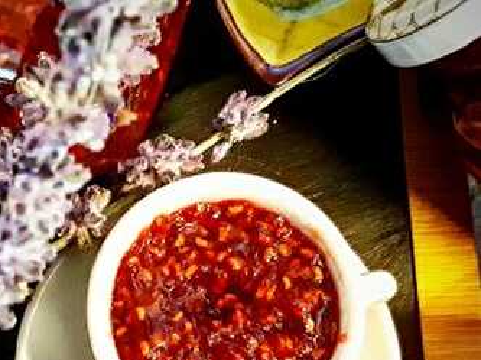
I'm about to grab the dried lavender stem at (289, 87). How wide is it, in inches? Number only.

0.1

